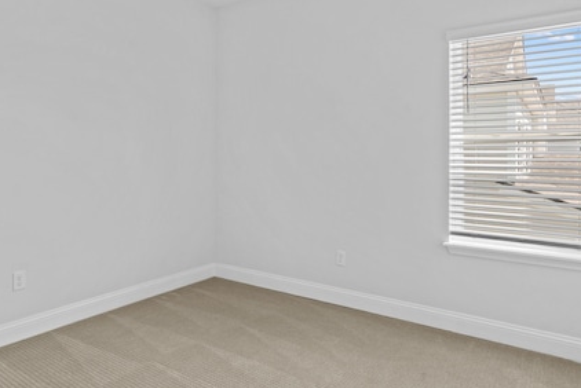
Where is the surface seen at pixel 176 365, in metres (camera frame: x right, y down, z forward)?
(-0.64, 0.95, 2.51)

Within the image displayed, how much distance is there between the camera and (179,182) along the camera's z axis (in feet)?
12.5

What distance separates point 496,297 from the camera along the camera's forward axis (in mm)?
2896

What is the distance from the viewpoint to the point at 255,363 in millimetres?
2559

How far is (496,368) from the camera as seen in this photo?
256 centimetres

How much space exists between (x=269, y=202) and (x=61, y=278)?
172 cm

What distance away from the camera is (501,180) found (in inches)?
112

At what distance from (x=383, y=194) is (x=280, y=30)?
1647 mm

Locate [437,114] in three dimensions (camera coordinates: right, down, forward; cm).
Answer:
(100, -55, 301)

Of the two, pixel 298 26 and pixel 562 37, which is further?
pixel 298 26

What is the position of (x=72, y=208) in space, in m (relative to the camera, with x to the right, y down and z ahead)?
(-1.52, 0.10, 2.99)

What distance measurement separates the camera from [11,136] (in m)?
2.60

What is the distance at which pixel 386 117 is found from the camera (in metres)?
3.22

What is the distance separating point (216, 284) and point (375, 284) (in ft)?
4.79

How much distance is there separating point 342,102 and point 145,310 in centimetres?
219

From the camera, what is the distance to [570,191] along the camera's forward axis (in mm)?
2620

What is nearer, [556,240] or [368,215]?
[556,240]

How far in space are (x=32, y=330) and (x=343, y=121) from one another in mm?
2593

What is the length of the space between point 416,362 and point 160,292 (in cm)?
211

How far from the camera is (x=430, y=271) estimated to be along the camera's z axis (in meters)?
3.13
